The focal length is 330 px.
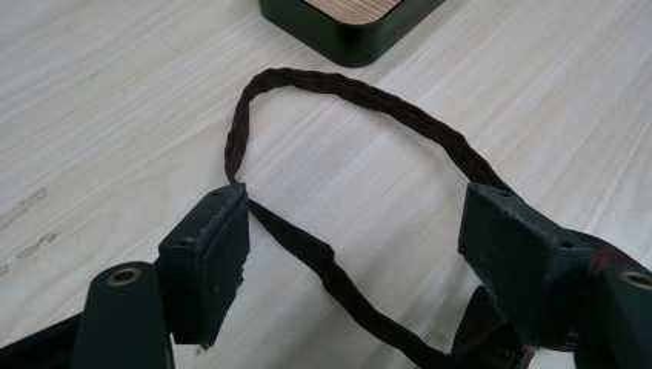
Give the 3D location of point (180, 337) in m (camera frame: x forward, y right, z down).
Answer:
(0.072, -0.032, 0.033)

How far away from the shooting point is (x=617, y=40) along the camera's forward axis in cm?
20.7

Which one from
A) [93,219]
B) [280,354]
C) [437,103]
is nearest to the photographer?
[280,354]

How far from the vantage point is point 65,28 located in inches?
8.74

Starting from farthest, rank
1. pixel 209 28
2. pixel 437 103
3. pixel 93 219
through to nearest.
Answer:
pixel 209 28 → pixel 437 103 → pixel 93 219

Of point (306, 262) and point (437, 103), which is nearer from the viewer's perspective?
point (306, 262)

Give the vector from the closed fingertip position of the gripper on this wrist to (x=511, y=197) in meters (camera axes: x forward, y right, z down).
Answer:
(-0.026, 0.039, -0.004)

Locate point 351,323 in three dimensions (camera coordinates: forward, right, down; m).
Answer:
(0.139, 0.011, 0.058)

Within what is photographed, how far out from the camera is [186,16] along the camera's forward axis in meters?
0.225

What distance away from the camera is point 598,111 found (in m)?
0.184

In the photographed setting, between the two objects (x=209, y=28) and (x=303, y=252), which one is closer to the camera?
(x=303, y=252)

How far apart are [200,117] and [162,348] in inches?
6.19

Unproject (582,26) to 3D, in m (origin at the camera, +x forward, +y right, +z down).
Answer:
(0.214, 0.165, -0.102)

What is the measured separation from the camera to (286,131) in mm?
182

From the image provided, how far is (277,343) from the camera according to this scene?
0.448ft

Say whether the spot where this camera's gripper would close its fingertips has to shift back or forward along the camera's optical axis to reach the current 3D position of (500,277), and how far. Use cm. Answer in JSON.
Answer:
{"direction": "back", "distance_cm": 3.2}

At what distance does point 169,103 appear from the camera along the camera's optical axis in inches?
7.56

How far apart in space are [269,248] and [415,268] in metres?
0.067

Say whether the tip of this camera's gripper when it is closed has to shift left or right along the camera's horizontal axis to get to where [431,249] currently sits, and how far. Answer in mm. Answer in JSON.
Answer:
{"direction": "right", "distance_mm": 39}

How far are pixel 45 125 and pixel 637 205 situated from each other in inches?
12.34

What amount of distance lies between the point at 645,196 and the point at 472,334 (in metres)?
0.120

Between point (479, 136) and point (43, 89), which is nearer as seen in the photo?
point (479, 136)

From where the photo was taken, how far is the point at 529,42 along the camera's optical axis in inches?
8.19

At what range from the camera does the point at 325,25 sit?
184 mm

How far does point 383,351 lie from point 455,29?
195 millimetres

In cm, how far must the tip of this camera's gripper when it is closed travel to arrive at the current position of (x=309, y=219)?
5.0
